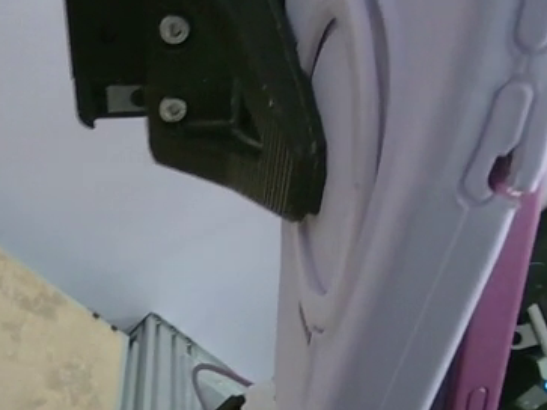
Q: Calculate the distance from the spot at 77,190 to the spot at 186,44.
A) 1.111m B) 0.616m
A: B)
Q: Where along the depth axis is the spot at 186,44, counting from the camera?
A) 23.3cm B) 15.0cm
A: B)
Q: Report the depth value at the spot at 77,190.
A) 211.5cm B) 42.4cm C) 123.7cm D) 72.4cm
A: D)
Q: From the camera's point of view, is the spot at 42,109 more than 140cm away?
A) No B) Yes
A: A)
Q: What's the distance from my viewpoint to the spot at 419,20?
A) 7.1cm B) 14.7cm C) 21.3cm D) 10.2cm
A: A)
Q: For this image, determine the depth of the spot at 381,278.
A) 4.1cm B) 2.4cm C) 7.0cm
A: C)
